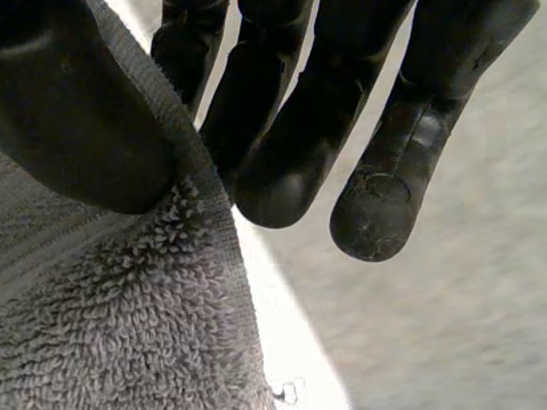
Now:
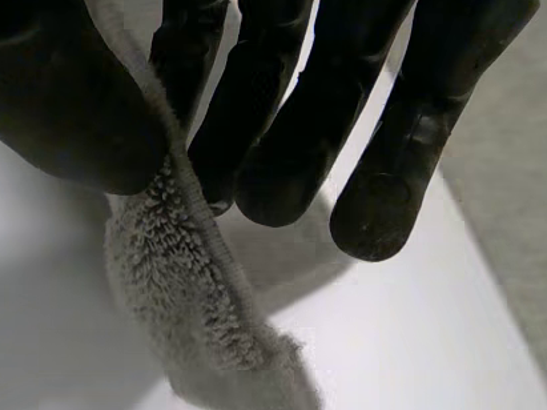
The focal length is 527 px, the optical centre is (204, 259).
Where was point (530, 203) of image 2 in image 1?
[322, 233]
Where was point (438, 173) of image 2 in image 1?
hidden
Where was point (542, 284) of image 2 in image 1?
[337, 302]
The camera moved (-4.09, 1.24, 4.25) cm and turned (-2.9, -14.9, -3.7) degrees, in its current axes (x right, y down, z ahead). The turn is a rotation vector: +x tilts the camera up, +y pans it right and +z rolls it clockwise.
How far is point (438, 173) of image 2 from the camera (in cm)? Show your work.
Same point in image 1: hidden, so can't triangulate
Depth ≈ 68.3 cm
